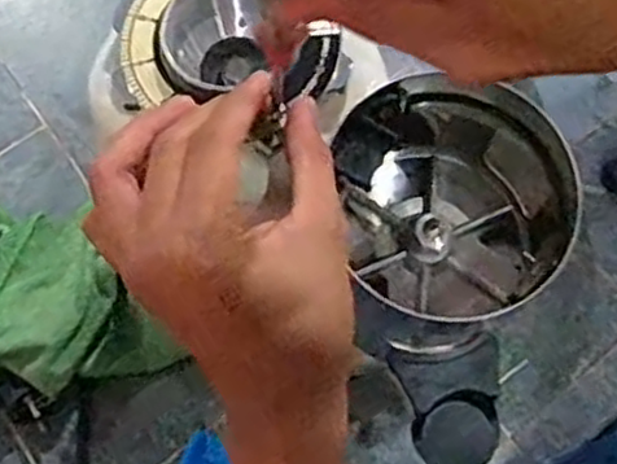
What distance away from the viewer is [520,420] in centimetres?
68.5

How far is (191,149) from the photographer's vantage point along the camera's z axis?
34.0cm

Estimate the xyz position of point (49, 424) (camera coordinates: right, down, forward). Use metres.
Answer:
(-0.195, 0.143, 0.679)

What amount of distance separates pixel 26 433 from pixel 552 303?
0.430 m

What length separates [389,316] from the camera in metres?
0.480

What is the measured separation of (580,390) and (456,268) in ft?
0.905

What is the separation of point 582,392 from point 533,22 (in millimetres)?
556

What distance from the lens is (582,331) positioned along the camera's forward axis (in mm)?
705

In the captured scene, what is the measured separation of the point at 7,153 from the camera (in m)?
0.755

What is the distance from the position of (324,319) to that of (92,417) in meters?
0.393

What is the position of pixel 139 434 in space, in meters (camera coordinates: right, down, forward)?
(-0.128, 0.152, 0.680)

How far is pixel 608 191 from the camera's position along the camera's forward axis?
0.726 metres

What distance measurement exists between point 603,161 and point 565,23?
1.888 feet

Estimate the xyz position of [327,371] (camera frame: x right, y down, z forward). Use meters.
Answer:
(0.008, 0.054, 0.345)

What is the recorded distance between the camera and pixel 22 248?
0.664 meters

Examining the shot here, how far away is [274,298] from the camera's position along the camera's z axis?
13.09 inches

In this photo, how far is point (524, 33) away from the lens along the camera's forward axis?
19.4 cm
